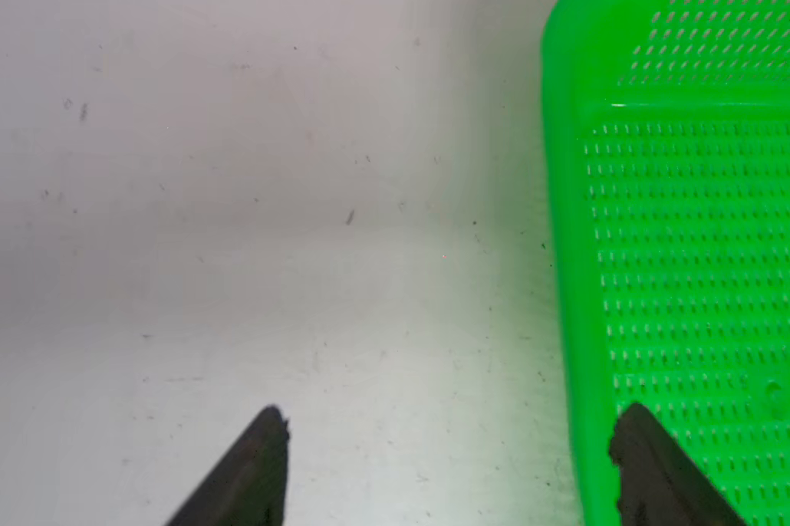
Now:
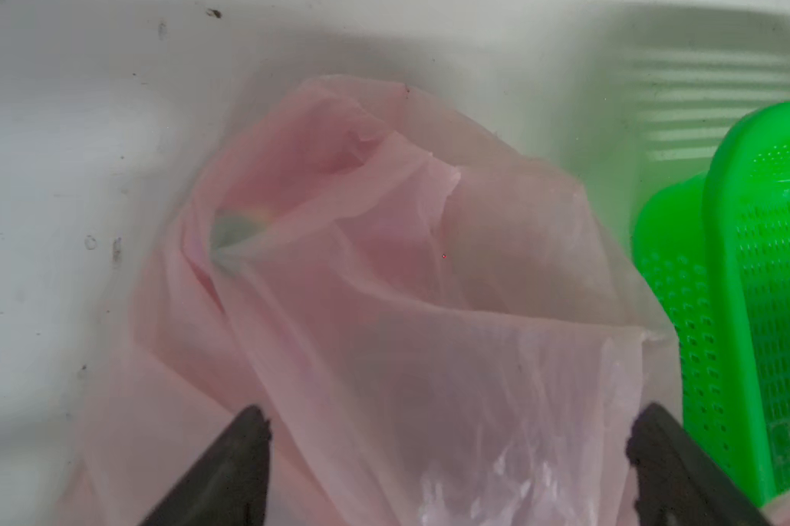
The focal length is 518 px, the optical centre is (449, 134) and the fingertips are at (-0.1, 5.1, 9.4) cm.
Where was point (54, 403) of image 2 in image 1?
[24, 217]
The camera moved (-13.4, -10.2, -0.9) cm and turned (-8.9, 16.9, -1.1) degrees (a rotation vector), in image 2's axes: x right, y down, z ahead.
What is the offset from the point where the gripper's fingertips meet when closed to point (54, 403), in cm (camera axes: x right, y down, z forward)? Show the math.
In image 1: (24, 217)
Lens distortion: small
Corrected for the turn = (24, 217) rotated by (8.9, -16.9, 1.1) degrees = (-317, 138)
Shift in x = -317 - 54 = -371 px
Pixels from centre = -317 - 449 = -766 px
Depth = (focal length · move right - pixels from centre · move ahead) / shift = (518 · (-13.4) - (-766) · (-0.9)) / (-371) = (-6941.2 - 689.4) / (-371) = -7630.6 / (-371) = 20.6 cm
Right of the camera ≈ -15.7 cm
Down from the camera ≈ 10.1 cm
From the fingertips = (right, down, depth) - fingertips = (-15.7, 10.1, 20.6) - (-0.1, 5.1, 9.4) = (-15.6, 5.0, 11.2) cm
Would closing now pinch that exact spot? no
